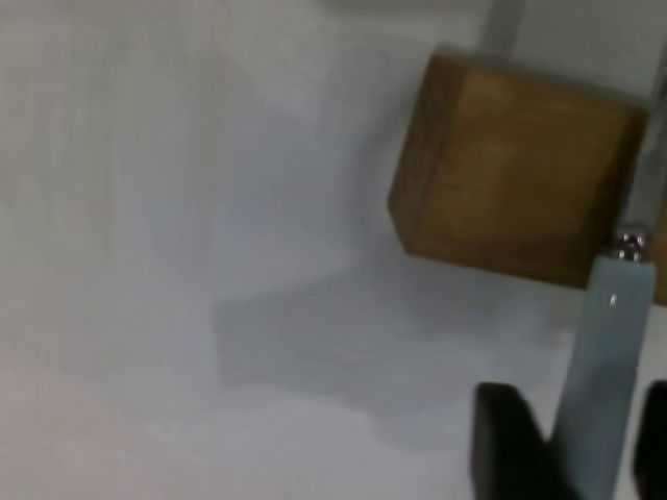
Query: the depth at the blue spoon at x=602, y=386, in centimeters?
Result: 10 centimeters
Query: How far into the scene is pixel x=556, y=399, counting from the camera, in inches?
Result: 6 inches
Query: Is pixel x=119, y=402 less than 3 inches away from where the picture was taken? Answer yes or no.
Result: no
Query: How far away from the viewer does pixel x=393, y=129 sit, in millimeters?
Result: 133 millimeters
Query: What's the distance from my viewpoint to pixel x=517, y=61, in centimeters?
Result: 13 centimeters
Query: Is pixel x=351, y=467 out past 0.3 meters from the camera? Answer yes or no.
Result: no
